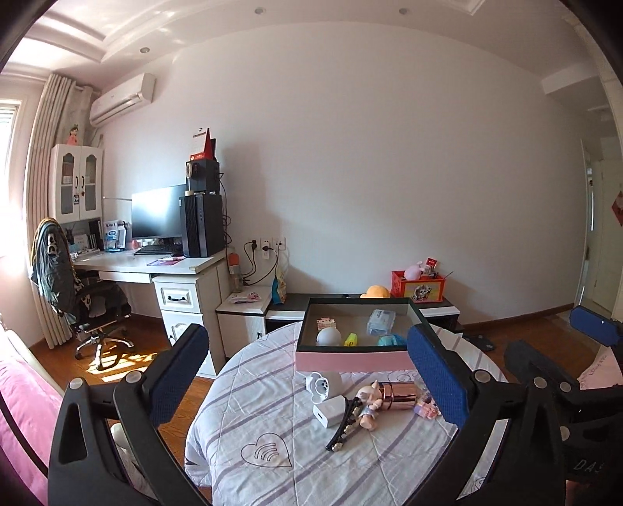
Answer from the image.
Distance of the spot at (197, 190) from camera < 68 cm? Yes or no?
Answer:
No.
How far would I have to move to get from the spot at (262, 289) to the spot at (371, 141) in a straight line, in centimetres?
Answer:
124.8 cm.
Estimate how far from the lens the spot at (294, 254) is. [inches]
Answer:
63.8 in.
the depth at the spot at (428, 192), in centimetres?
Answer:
147.4 cm.
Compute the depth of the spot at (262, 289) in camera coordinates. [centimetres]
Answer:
158.5 cm.
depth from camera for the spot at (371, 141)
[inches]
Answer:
56.7 in.
